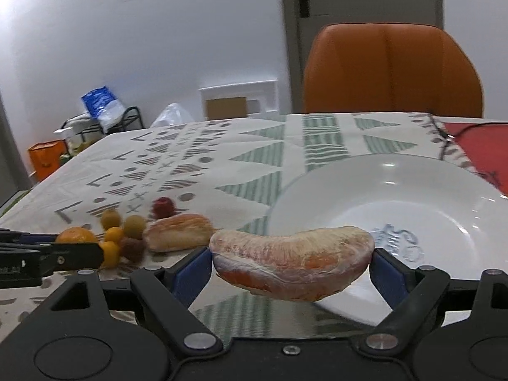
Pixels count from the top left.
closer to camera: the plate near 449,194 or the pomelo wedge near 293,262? Closer: the pomelo wedge
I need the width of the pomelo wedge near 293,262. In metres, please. My estimate is 0.028 m.
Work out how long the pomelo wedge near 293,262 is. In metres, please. close to 0.067 m
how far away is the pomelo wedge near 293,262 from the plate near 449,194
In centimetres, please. Just about 20.5 cm.
